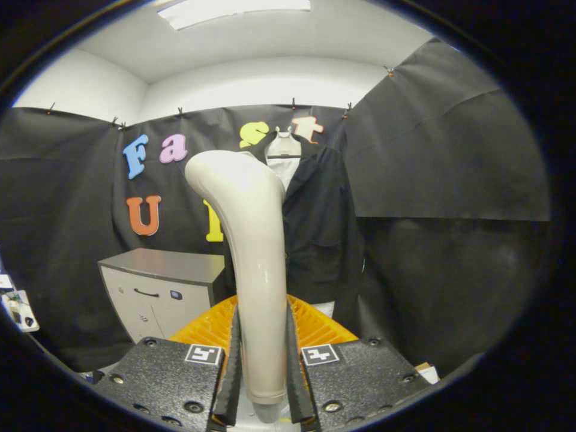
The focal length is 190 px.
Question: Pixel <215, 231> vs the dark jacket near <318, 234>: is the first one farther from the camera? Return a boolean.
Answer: true

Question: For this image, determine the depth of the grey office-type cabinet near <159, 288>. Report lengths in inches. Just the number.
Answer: 19.1

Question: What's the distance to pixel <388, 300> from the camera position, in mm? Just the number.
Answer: 744

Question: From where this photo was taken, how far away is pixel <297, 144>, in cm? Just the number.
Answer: 65.8

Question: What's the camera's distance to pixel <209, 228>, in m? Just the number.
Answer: 1.055

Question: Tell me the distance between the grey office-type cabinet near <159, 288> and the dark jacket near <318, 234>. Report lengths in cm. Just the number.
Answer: 56.4

